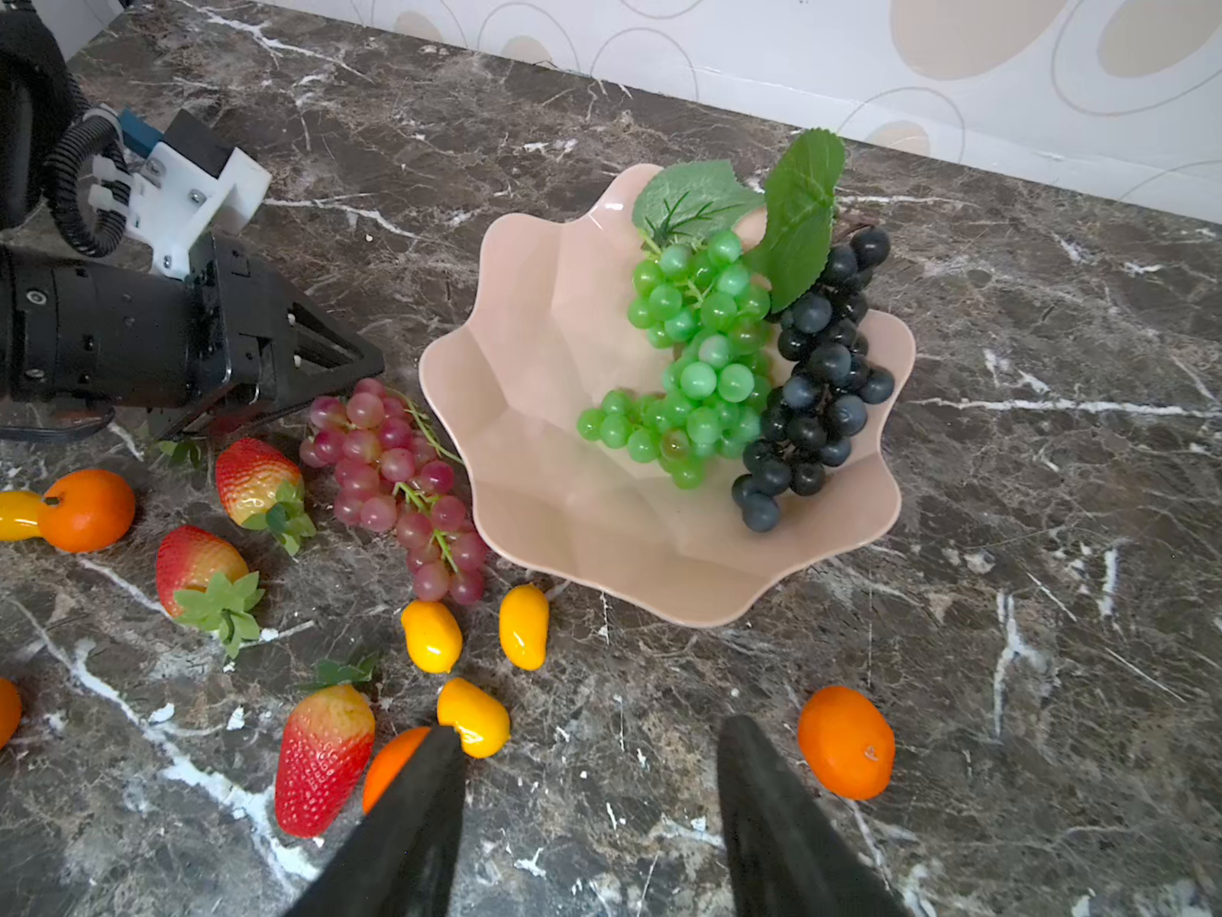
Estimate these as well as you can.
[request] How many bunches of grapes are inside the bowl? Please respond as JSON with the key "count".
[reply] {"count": 2}
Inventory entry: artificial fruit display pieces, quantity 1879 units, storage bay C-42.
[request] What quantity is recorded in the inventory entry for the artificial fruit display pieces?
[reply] The recorded quantity is 1879 units.
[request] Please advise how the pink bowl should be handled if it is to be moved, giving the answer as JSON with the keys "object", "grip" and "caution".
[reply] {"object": "pink bowl", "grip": "hold the wavy rim firmly or support the bowl from beneath", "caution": "keep it level so that its contents do not spill"}
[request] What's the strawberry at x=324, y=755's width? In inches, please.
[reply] 1.5 inches
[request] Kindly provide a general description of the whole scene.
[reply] A pink bowl with a wavy rim stands on a dark, marbled surface with pale veins, and it holds some grapes. Strawberries, orange citrus-like fruits and small yellow fruits lie around it. A black robotic arm reaches in from the left, and two dark gripper fingers are visible at the bottom.
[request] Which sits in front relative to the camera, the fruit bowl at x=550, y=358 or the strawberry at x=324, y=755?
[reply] Closer: the strawberry
